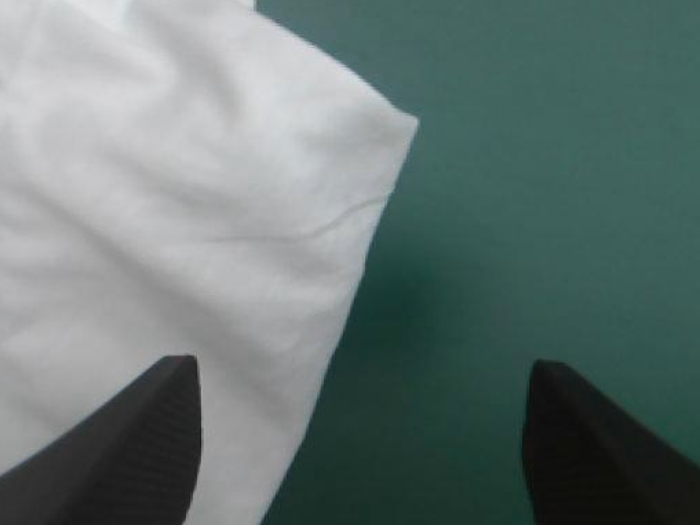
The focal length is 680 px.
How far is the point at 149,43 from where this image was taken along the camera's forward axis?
146mm

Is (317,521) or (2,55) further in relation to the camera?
(317,521)

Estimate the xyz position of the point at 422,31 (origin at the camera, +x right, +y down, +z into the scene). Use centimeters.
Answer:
(1.8, -5.8, 16.8)

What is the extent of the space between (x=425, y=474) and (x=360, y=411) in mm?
24

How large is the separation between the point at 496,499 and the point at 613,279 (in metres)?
0.066

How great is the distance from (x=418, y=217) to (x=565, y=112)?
0.047m

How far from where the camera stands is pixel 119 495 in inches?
3.45

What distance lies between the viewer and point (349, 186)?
0.524ft

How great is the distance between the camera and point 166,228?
0.149 metres

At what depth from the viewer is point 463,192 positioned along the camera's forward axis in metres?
0.174

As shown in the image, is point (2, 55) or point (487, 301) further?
point (487, 301)

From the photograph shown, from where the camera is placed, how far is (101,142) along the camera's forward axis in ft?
0.472

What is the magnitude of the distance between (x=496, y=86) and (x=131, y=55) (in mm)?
88

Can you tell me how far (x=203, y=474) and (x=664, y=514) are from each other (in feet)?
0.380

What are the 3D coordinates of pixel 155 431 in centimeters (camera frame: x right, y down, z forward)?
(-2.8, 2.4, 9.9)

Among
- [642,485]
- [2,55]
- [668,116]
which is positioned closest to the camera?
[642,485]

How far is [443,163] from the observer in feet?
0.566

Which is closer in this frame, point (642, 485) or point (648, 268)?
point (642, 485)

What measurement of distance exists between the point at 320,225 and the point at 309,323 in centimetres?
2.4

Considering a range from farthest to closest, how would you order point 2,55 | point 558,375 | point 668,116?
point 668,116
point 2,55
point 558,375

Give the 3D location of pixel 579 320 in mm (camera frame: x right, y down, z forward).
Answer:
(61, 15, 181)

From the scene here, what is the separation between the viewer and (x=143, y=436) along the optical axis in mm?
95

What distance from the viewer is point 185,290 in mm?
153
